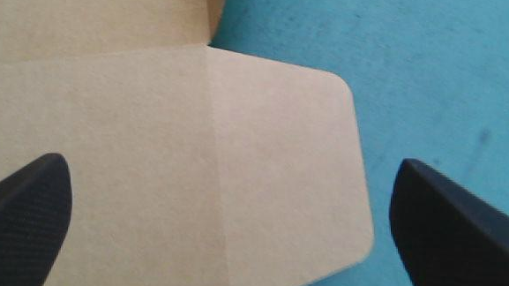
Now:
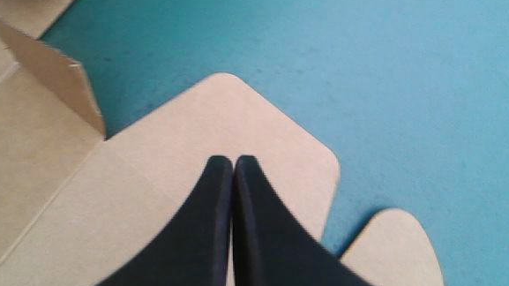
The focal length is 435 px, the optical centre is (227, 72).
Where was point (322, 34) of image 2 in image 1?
out of view
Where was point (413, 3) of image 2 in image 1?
out of view
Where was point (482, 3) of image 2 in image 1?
out of view
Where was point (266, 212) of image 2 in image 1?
on the gripper
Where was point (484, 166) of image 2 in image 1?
out of view
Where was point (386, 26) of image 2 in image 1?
out of view
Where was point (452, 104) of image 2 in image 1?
out of view
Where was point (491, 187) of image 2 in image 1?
out of view
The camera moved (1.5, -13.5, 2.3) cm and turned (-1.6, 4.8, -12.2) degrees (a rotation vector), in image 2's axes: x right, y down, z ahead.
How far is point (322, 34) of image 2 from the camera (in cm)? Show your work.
Match in image 1: out of view, so can't triangulate
Depth ≈ 35.5 cm
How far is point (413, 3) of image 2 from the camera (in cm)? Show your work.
Match in image 1: out of view, so can't triangulate
Depth ≈ 36.3 cm
